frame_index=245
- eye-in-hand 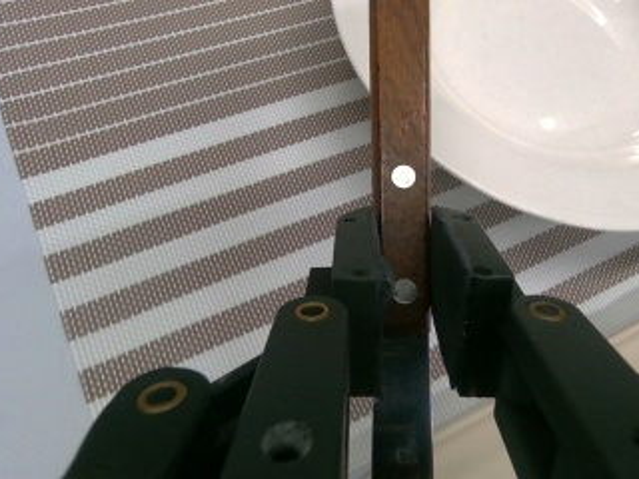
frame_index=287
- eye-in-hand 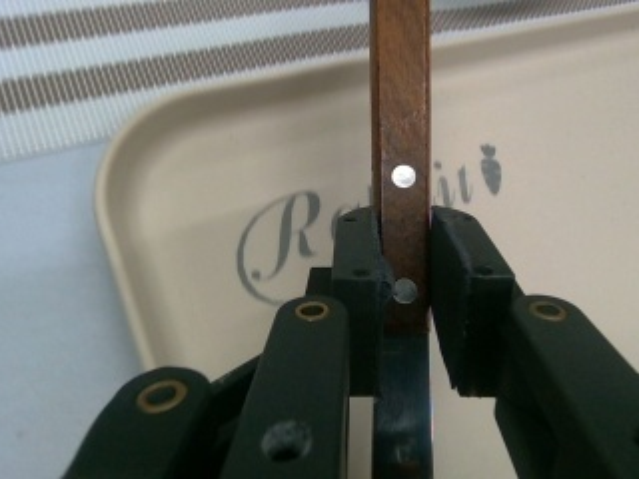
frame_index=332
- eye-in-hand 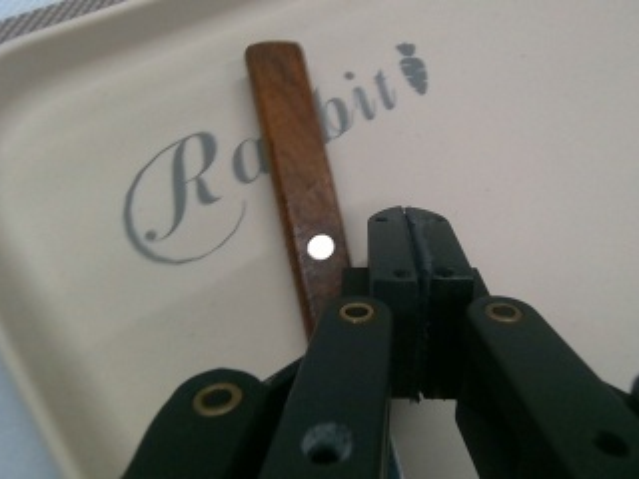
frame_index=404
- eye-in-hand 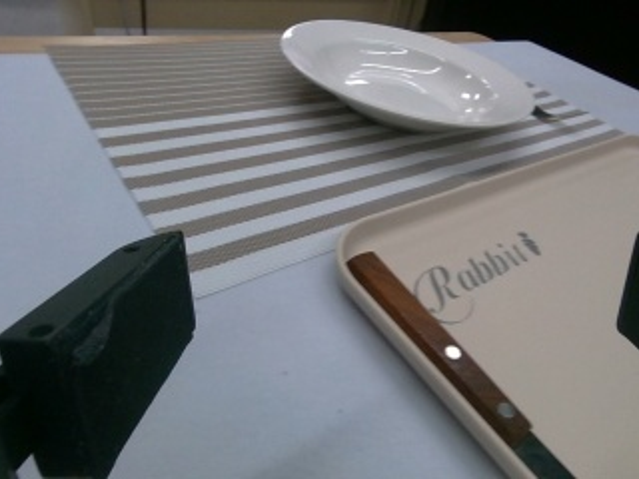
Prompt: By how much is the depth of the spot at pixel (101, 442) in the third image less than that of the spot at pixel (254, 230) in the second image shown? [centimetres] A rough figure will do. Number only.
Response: 4

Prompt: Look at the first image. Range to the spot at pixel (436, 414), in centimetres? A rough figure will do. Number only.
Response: 15

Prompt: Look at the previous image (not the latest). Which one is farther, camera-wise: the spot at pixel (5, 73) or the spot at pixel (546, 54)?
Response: spot at pixel (546, 54)

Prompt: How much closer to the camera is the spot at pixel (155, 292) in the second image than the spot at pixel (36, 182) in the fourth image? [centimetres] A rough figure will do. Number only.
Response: 11

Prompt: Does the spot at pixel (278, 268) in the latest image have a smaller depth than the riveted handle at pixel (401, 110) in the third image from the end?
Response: Nope

